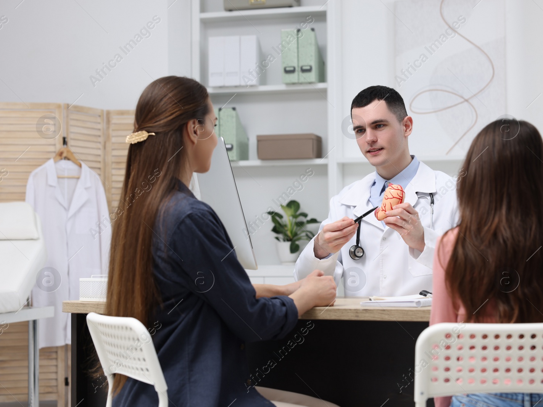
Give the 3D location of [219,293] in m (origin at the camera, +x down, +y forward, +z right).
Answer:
(0.21, 1.21, -0.12)

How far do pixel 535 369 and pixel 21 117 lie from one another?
3.40 metres

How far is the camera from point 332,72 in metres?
3.63

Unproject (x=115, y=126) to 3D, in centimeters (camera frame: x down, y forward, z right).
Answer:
(-53, 357, -107)

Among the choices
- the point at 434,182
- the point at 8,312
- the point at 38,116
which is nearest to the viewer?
the point at 434,182

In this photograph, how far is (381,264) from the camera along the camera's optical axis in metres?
2.21

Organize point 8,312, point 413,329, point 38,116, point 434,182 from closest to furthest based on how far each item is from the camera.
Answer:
1. point 413,329
2. point 434,182
3. point 8,312
4. point 38,116

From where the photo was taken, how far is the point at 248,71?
3721 millimetres

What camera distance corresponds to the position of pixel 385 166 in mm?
2308

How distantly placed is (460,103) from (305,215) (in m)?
1.31

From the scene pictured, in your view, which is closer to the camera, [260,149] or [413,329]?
[413,329]

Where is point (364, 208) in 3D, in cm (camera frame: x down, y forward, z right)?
(2, 234, 42)

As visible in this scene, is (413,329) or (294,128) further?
(294,128)

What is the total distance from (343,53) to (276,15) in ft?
1.93

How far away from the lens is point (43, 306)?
3.28m

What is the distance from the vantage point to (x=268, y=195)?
3928mm

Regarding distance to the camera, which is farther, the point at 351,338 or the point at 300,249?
the point at 300,249

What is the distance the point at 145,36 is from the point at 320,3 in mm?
1324

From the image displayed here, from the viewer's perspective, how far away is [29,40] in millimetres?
3886

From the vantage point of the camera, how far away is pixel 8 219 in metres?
3.07

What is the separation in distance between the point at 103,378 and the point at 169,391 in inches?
29.0

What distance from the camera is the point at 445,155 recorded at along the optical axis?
3.44 meters

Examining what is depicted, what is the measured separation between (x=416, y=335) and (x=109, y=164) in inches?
103
